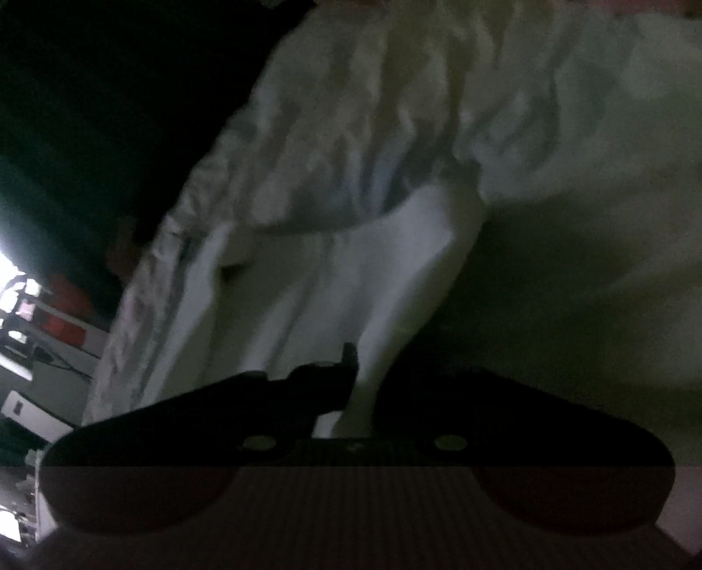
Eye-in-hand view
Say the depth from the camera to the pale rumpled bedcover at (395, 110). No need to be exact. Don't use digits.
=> ten inches
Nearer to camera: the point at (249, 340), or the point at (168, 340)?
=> the point at (249, 340)
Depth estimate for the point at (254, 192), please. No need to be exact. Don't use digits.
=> fourteen inches
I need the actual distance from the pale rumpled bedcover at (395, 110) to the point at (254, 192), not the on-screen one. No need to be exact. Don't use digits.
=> seven inches
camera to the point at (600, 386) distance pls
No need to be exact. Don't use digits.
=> four inches
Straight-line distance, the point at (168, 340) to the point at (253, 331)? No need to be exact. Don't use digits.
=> seven inches
